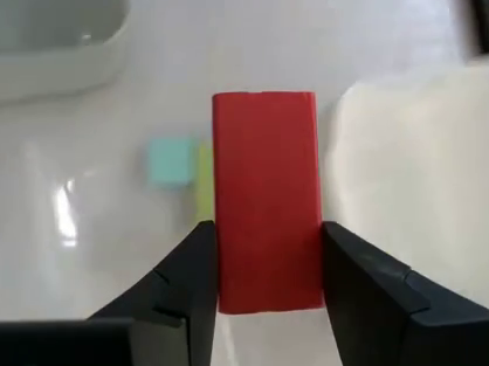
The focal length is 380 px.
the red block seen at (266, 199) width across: 0.028m
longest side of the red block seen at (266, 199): 0.058m
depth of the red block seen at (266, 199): 0.100m
